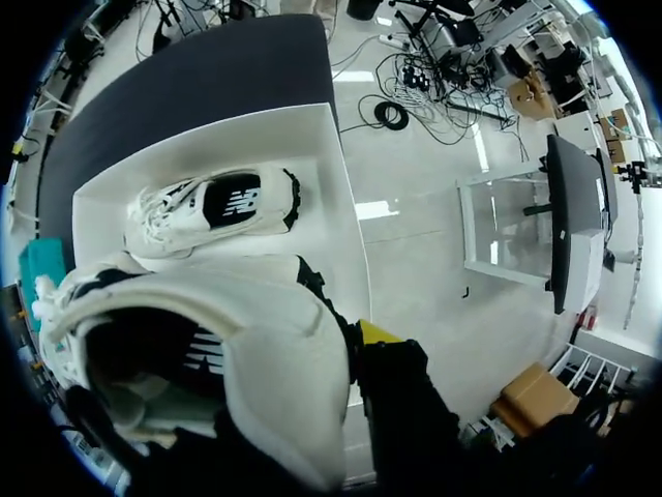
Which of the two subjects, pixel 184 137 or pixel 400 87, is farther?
pixel 400 87

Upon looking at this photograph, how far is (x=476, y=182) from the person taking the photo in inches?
38.94

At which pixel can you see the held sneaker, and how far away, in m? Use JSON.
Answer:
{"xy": [239, 363], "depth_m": 0.058}

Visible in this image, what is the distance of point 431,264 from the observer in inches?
46.68

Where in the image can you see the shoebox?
(341, 207)

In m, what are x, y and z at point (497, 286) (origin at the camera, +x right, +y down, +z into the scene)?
(1.217, 0.323, 1.299)

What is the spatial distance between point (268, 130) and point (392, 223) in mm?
1007

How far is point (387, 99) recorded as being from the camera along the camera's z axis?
106.9cm

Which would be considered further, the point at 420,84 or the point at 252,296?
the point at 420,84

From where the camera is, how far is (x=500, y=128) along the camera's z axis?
3.939 ft

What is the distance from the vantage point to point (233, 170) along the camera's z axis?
0.688 ft

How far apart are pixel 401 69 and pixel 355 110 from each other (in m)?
0.508

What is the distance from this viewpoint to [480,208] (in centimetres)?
118.9

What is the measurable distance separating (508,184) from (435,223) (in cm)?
82.2

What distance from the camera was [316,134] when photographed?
225 millimetres

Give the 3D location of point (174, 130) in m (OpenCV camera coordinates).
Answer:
(-0.285, -0.198, 0.266)

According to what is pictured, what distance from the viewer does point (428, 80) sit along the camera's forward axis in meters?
1.053

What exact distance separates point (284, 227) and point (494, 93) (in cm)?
191.5

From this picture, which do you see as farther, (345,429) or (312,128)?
(345,429)
